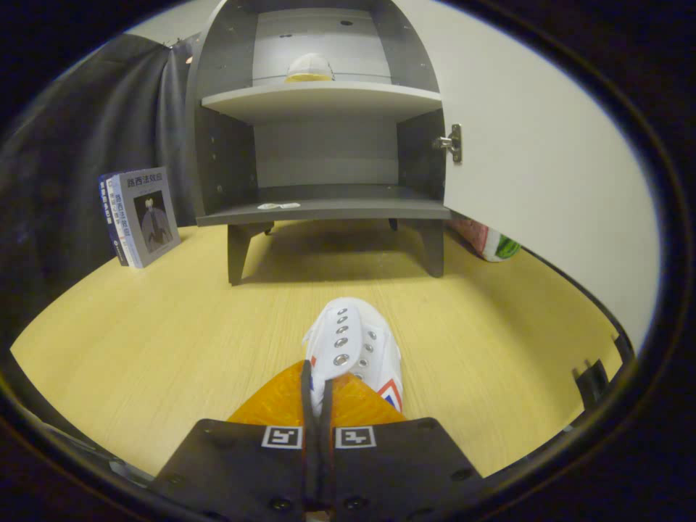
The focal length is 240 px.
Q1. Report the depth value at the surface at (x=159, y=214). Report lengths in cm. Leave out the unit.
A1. 41.8

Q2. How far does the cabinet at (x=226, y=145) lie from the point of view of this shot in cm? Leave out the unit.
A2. 30.5

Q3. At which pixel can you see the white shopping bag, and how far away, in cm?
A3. No white shopping bag visible

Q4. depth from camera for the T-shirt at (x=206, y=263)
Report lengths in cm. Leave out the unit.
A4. No T-shirt in this image

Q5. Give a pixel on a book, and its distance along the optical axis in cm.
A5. (x=143, y=217), 36.6 cm

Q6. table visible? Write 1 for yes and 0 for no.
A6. 1

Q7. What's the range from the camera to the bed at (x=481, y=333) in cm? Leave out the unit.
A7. Not in view

